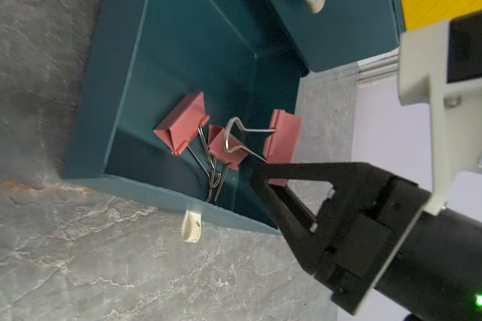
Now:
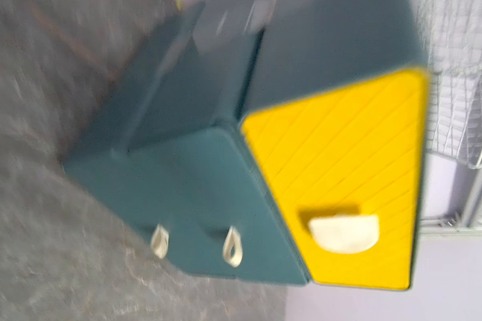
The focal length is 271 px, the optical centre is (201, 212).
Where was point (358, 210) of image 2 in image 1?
out of view
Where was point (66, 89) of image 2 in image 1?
out of view
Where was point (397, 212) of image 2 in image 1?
out of view
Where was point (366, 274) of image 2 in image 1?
out of view
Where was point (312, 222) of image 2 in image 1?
out of view
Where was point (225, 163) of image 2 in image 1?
out of view
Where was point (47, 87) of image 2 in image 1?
out of view
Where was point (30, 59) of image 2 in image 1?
out of view
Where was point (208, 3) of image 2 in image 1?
out of view
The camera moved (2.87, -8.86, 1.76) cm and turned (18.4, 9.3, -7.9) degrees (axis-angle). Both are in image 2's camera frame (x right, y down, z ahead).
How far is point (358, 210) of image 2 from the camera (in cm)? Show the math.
Same point in image 1: out of view, so can't triangulate
Depth ≈ 15.3 cm
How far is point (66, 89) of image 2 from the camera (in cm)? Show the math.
Same point in image 1: out of view, so can't triangulate
Depth ≈ 21.8 cm
